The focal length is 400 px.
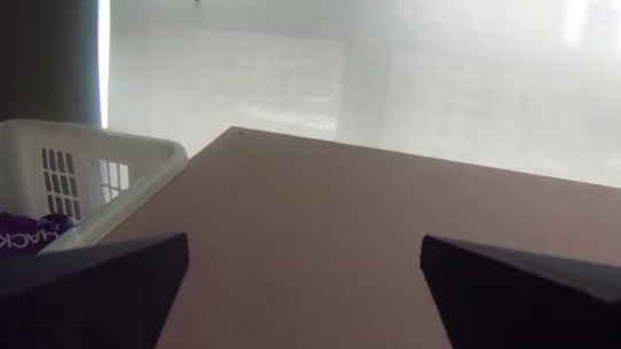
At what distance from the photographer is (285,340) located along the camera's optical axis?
9.66 inches

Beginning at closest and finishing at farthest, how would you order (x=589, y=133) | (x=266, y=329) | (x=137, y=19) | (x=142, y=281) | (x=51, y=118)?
(x=142, y=281) → (x=266, y=329) → (x=589, y=133) → (x=137, y=19) → (x=51, y=118)

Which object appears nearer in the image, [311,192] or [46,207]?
[311,192]

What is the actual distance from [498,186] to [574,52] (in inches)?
12.11

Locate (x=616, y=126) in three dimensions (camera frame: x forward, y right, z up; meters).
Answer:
(0.572, 0.568, 0.077)

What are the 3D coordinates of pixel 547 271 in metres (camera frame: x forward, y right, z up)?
(0.063, 0.044, -0.019)

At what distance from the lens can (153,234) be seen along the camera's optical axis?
33.5 centimetres

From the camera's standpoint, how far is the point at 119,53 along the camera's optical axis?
29.23 inches

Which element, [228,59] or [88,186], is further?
[228,59]

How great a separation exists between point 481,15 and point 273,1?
35.2 cm

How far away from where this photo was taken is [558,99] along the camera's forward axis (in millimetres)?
587

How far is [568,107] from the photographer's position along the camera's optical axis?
58.7 cm

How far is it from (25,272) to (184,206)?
339mm

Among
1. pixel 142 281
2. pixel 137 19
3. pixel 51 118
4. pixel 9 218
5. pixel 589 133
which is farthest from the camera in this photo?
pixel 51 118

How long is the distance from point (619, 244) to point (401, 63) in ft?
1.436

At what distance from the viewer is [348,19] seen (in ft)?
2.035

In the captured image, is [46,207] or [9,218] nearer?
[9,218]

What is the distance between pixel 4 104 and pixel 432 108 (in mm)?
1172

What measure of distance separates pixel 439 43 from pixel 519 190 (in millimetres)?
277

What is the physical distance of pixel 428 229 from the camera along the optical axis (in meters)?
0.380

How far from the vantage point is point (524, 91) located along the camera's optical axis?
0.597m

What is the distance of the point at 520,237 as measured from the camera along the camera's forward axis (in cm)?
37.1

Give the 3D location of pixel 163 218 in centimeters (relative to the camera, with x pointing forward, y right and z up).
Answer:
(35.9, -14.0, -4.3)
